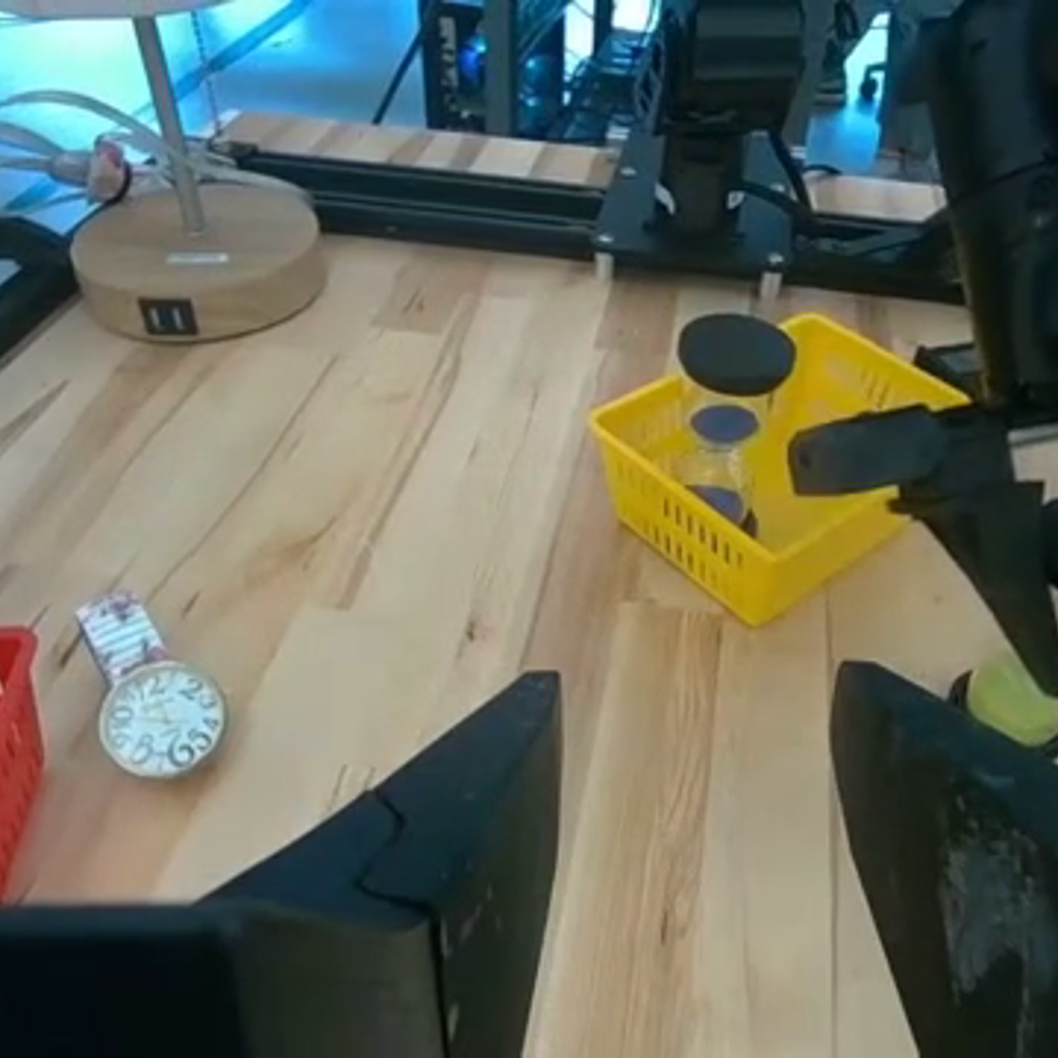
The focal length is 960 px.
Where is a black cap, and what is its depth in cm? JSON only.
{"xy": [736, 348], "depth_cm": 37.0}
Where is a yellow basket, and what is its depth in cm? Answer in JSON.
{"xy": [853, 380], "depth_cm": 46.8}
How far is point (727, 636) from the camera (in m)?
0.398
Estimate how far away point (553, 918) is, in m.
0.307
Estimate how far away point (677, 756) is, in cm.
35.4
